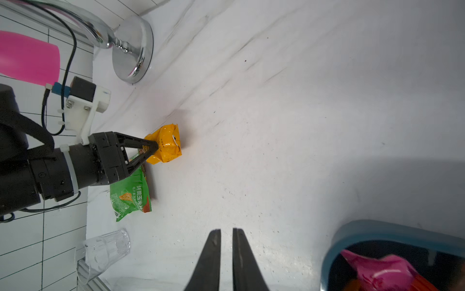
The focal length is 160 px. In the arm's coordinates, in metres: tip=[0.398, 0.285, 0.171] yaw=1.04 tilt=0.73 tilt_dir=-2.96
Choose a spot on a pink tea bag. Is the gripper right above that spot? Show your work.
Pink tea bag: at (390, 273)
Where the gripper would land: (283, 192)
Error right in the image ≈ 0.096 m
Error up in the image ≈ -0.048 m
Image right, in the arm's axes = (cos(yaw), sin(yaw)) = (cos(1.04), sin(1.04)) = (0.506, 0.862)
Image up, in the arm's axes = (-sin(yaw), cos(yaw)) = (-0.862, 0.506)
Move = error right · image right + error up · image up = 0.096 · (0.506, 0.862) + (-0.048) · (-0.862, 0.506) = (0.090, 0.058) m
Goal = tip + move = (0.398, 0.285) + (0.090, 0.058) = (0.488, 0.343) m
Distance to move = √(0.090² + 0.058²) = 0.107 m
Lined up (within 0.02 m)? 0.107 ≥ 0.02, so no
